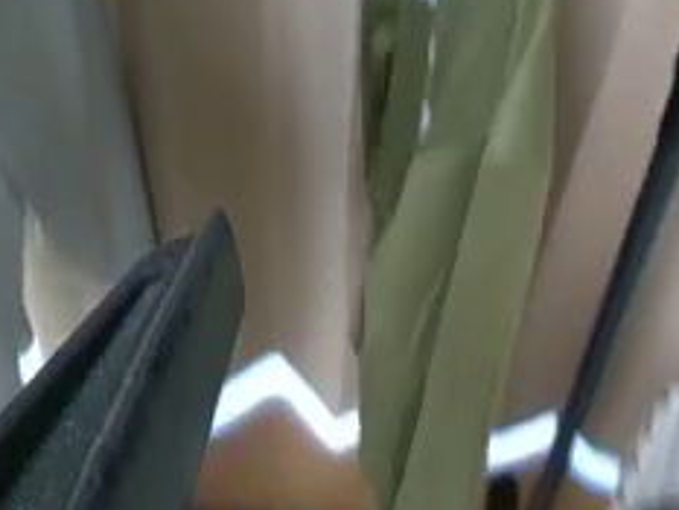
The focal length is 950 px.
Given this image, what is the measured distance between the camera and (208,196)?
107.6 centimetres

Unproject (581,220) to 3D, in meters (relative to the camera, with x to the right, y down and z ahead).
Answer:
(0.269, -0.039, 1.028)

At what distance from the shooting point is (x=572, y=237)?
1.05 metres

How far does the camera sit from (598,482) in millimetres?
1154

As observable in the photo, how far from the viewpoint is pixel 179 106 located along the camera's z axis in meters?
0.99

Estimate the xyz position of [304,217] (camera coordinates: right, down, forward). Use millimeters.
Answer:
(-33, -41, 1090)

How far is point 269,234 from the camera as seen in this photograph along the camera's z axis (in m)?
1.12

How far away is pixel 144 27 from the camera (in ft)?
3.03

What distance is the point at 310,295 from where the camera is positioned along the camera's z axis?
119.2cm

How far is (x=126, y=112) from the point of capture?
3.124 ft

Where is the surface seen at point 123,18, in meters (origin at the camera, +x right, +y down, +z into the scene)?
(-0.187, -0.211, 0.916)

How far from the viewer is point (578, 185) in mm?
988
